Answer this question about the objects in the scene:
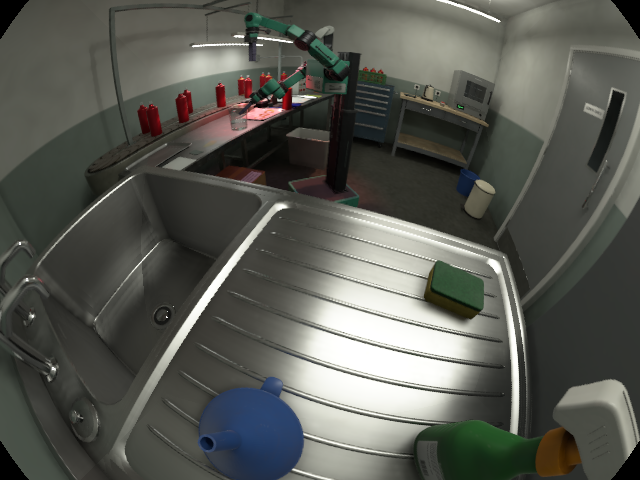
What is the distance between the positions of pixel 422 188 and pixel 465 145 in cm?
159.7

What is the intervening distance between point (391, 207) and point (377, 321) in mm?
1899

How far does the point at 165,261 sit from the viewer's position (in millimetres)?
662

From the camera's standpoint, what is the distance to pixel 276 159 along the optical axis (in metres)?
2.627

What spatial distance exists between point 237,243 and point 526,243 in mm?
2033

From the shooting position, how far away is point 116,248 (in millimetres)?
532

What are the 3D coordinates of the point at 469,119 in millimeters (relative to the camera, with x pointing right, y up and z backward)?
(1909, 1539, -2180)

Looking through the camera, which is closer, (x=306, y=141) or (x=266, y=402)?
(x=266, y=402)

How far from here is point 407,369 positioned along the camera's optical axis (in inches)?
9.35

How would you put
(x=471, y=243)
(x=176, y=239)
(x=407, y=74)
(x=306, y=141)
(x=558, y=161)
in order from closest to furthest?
(x=471, y=243)
(x=176, y=239)
(x=558, y=161)
(x=306, y=141)
(x=407, y=74)

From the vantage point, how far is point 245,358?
0.238 metres

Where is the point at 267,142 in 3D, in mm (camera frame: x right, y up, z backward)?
(-767, 1424, -3056)

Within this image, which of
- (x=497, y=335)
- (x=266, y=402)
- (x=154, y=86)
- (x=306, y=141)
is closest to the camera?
(x=266, y=402)

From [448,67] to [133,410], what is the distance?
4.005 meters

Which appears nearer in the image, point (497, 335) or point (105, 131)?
point (497, 335)

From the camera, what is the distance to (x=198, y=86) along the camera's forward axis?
175.9 cm

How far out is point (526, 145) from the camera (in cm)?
148.2

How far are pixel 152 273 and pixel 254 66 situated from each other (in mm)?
3121

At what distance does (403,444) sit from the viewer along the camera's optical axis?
16.8 cm

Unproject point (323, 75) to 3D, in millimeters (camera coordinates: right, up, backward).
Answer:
(19, 898, -1018)

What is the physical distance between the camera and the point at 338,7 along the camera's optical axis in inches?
82.48

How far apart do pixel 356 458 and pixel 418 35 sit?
391.8 centimetres

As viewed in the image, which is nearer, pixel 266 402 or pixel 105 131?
pixel 266 402
